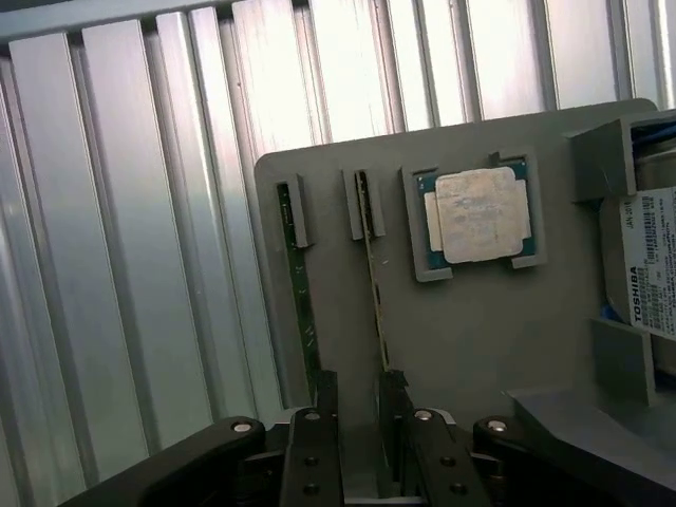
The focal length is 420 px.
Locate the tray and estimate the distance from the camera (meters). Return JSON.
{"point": [475, 338], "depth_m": 0.216}
